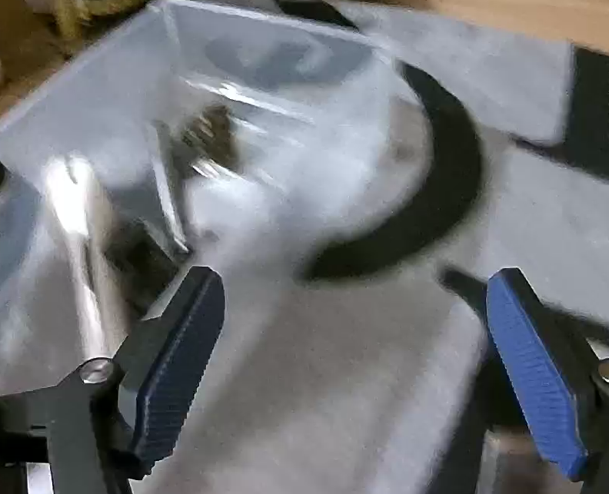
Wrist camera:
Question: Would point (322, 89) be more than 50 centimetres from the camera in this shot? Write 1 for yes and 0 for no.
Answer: 0

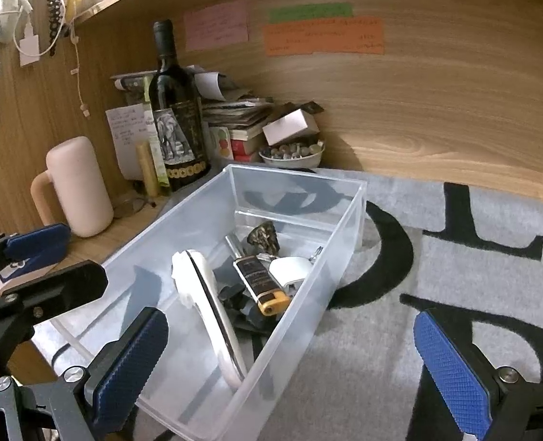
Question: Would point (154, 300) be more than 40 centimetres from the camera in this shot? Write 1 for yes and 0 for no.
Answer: 0

